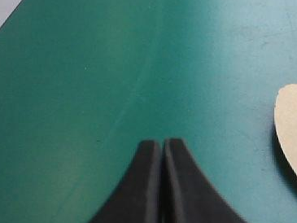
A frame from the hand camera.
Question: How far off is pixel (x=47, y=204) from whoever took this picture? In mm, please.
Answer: It's 314mm away.

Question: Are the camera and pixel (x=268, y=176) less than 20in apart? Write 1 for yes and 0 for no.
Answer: 1

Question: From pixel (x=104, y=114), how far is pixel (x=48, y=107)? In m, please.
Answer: 0.056m or so.

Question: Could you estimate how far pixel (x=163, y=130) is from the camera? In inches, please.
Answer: About 13.8in.

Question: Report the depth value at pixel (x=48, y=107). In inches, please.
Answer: Around 15.2in.

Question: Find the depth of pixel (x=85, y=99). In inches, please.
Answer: Somewhere near 15.3in.

